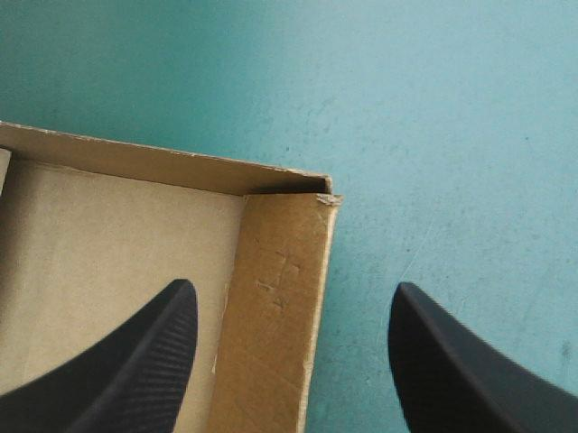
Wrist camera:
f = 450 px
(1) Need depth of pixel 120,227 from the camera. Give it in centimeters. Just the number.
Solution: 30.2
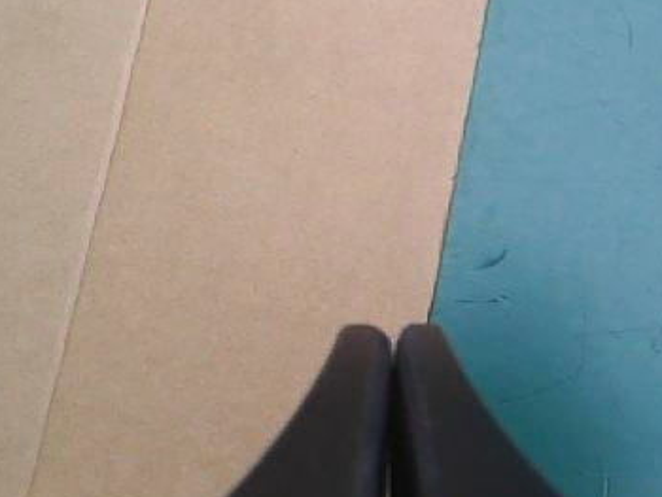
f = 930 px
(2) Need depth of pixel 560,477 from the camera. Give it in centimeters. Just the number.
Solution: 24.2
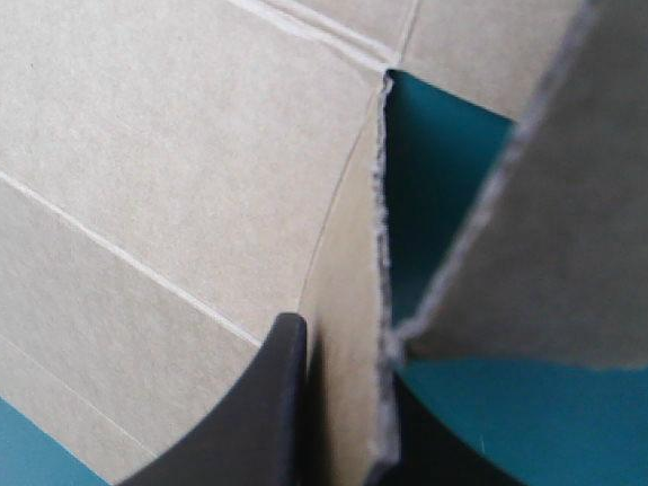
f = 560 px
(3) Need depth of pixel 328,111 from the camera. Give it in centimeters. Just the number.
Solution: 13.1
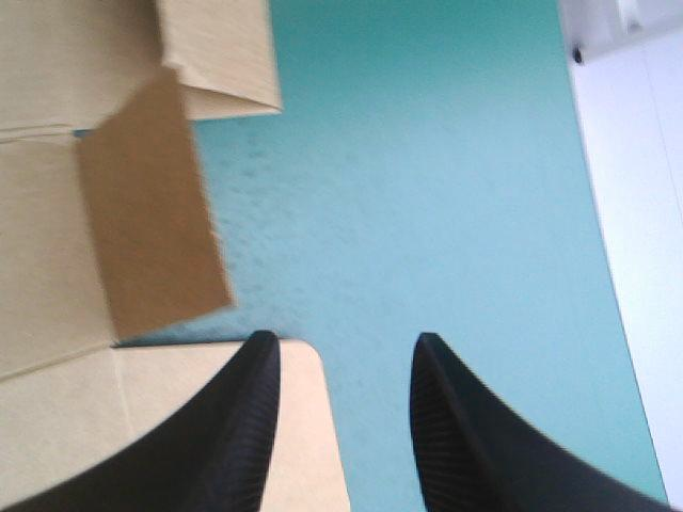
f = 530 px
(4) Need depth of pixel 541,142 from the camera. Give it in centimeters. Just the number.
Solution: 39.6
